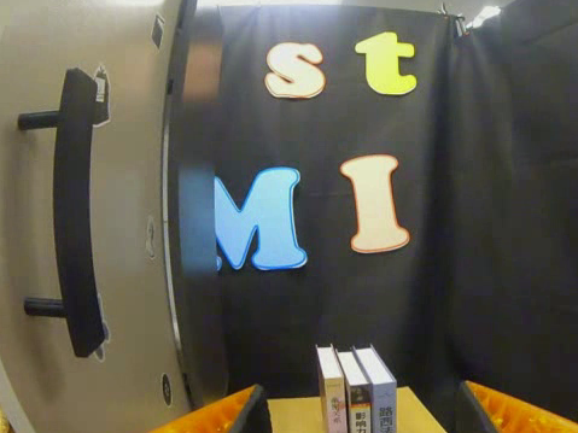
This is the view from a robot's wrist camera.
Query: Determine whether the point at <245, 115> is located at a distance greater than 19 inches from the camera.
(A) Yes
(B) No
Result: A
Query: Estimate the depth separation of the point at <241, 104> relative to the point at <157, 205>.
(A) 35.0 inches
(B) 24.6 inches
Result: B
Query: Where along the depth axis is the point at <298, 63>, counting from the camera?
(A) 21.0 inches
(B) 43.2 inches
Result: B
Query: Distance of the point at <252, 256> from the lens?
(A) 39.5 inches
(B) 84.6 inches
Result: A
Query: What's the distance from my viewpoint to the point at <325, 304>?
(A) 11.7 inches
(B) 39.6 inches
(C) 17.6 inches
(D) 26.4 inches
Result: B
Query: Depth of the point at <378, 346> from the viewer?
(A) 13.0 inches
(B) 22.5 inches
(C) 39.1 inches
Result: C
